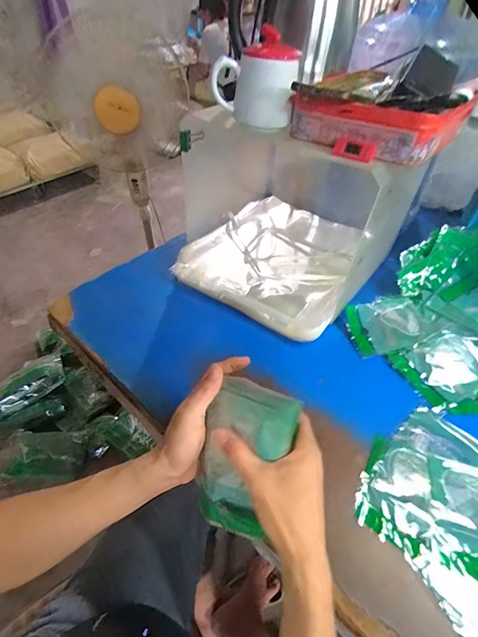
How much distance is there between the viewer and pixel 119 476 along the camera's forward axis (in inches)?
13.88

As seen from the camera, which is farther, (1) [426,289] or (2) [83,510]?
(1) [426,289]

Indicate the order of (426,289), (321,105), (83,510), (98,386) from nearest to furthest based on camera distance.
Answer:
(83,510)
(321,105)
(426,289)
(98,386)

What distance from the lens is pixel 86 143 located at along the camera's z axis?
205.8cm

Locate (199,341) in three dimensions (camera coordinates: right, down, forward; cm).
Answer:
(-7.1, 4.2, 60.2)

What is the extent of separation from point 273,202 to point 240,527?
2.392 feet

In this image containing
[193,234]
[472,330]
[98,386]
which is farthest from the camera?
[98,386]

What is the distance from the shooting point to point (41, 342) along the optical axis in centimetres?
143.9

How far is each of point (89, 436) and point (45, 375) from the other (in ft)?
0.946

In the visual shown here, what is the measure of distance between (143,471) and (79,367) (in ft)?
3.601

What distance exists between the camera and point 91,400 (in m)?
1.199

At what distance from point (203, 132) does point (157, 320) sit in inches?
13.45

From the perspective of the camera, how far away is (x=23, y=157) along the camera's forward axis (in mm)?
2021

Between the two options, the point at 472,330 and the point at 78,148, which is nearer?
the point at 472,330

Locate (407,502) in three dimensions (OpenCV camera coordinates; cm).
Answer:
(20.6, 22.6, 42.5)

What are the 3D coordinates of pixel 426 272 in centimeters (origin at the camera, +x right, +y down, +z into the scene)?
(34.5, -8.4, 65.7)

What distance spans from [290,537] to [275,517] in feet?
0.060

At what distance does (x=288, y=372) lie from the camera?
0.560 meters

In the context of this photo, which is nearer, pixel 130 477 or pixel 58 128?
pixel 130 477

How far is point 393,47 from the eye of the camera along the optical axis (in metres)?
0.618

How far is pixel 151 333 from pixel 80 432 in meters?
0.766

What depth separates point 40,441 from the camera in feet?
3.800

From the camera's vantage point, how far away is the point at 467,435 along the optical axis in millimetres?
496
